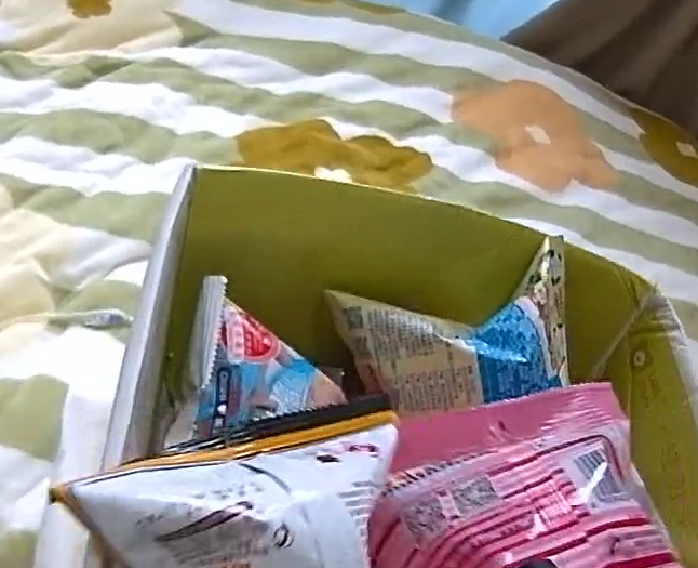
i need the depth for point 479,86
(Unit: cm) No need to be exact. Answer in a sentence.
Along the camera's viewing axis, point 479,86 is 105 centimeters out.
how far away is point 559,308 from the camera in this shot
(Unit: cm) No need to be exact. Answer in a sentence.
The camera is separated from point 559,308 by 31 centimeters.
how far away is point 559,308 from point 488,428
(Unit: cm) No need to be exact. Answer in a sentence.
Point 488,428 and point 559,308 are 12 centimeters apart.
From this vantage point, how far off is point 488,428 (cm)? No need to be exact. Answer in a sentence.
Point 488,428 lies at roughly 22 centimeters from the camera.
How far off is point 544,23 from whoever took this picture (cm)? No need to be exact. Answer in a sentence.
Relative to the camera, point 544,23 sits at a depth of 127 centimeters.
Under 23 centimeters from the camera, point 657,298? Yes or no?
No.
